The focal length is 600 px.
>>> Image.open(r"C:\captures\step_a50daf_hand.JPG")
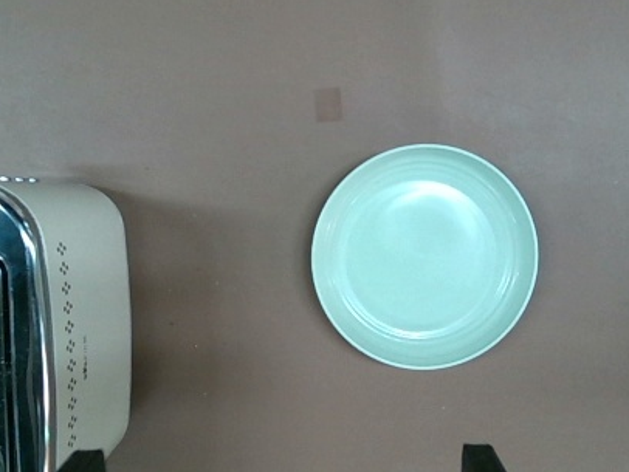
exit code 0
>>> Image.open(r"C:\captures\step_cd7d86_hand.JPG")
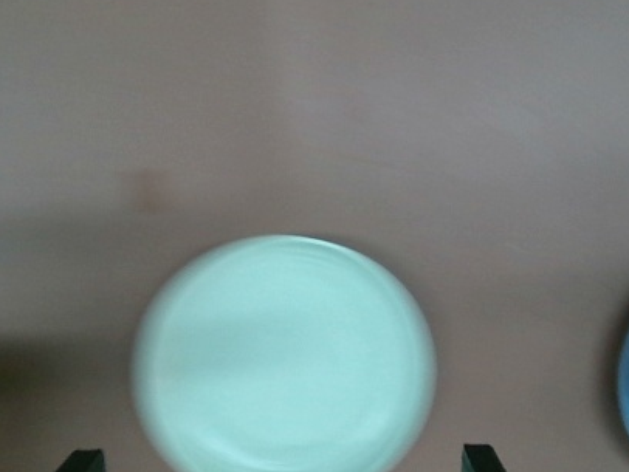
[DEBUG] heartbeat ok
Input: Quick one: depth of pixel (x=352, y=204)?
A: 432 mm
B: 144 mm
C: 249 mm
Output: A
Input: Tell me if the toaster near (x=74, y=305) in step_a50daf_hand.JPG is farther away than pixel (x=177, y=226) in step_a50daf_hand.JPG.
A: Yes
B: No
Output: B
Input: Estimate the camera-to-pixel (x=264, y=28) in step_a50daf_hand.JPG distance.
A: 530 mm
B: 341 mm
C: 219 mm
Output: A
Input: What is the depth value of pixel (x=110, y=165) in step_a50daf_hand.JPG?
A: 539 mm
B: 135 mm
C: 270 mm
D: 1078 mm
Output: A
